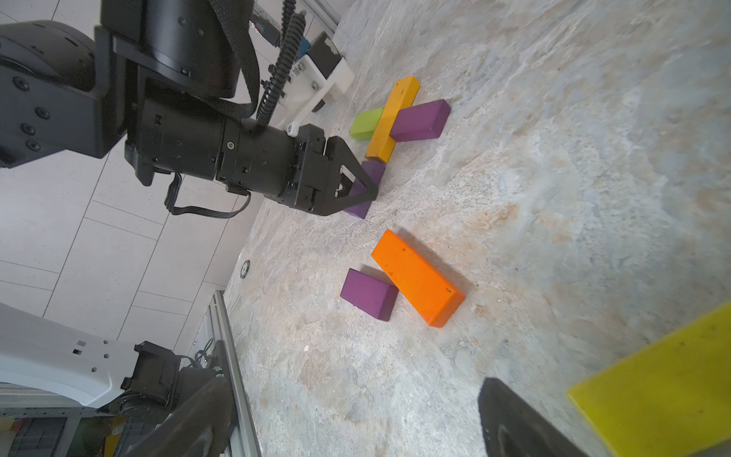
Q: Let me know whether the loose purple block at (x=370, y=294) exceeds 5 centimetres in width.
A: no
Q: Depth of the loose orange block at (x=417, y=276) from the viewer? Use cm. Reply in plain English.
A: The scene depth at the loose orange block at (x=417, y=276) is 19.6 centimetres.
